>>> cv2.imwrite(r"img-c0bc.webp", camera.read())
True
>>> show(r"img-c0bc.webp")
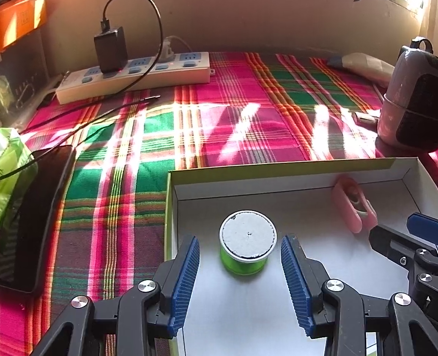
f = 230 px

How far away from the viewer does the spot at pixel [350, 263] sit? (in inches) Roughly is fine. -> Approximately 6 inches.
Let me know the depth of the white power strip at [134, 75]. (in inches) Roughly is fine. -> Approximately 12 inches.
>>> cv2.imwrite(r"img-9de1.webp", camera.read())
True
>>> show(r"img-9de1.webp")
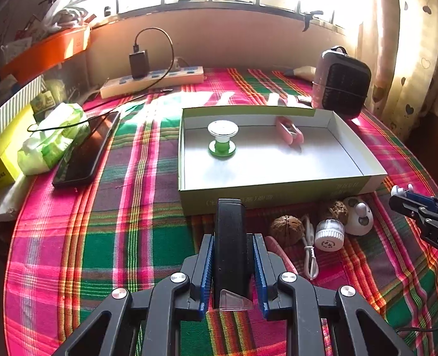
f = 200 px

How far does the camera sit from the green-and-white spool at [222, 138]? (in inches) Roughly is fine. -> Approximately 8 inches.
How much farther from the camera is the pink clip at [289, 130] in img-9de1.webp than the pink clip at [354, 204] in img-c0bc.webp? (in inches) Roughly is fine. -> 3 inches.
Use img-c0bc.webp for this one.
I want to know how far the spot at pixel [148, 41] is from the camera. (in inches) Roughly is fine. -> Approximately 16 inches.
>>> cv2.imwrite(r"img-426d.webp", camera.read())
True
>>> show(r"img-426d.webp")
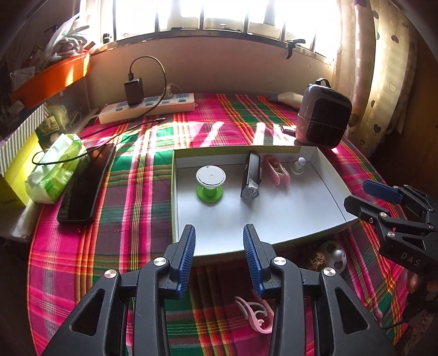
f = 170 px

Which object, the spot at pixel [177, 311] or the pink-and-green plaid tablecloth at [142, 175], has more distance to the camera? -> The pink-and-green plaid tablecloth at [142, 175].
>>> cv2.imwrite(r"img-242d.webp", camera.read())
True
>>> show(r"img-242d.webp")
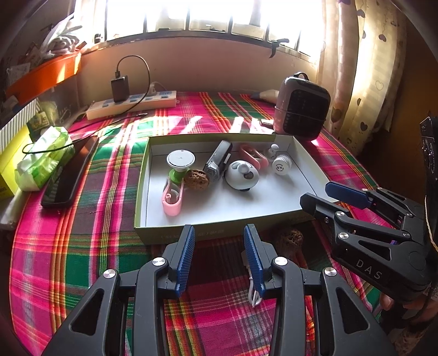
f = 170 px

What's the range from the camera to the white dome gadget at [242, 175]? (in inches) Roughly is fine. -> Approximately 8 inches.
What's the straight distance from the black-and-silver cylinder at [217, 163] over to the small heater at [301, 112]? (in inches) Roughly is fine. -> Approximately 8 inches.
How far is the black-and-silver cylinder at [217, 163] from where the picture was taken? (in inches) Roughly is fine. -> Approximately 8 inches.
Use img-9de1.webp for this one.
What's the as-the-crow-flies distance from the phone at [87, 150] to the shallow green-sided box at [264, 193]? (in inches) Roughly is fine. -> Approximately 10 inches.
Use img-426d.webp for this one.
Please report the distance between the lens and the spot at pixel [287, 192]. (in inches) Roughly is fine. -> Approximately 9 inches.
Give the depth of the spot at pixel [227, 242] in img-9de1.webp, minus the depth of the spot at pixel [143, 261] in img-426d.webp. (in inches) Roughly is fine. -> -2 inches.
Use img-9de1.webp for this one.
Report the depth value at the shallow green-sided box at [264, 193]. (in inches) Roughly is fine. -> Approximately 6 inches.
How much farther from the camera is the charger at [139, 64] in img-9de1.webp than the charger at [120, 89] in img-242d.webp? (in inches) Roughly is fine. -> 2 inches.
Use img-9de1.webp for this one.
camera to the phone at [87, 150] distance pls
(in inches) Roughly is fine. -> Approximately 9 inches.
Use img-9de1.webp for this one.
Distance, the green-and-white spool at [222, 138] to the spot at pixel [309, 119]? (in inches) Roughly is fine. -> Approximately 6 inches.
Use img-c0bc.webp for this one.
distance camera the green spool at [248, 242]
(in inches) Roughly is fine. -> Approximately 5 inches.
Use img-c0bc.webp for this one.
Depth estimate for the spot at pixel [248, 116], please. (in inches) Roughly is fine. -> Approximately 10 inches.
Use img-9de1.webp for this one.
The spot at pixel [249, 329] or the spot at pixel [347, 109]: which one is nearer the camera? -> The spot at pixel [249, 329].
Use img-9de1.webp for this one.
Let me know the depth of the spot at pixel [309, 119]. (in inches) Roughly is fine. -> Approximately 11 inches.
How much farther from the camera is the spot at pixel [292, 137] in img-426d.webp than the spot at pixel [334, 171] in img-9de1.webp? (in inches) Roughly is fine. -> 4 inches.
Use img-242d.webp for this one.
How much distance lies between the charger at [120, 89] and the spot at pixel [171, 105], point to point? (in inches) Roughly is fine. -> Approximately 6 inches.
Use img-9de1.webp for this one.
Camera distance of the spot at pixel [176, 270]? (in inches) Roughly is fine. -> Approximately 6 inches.
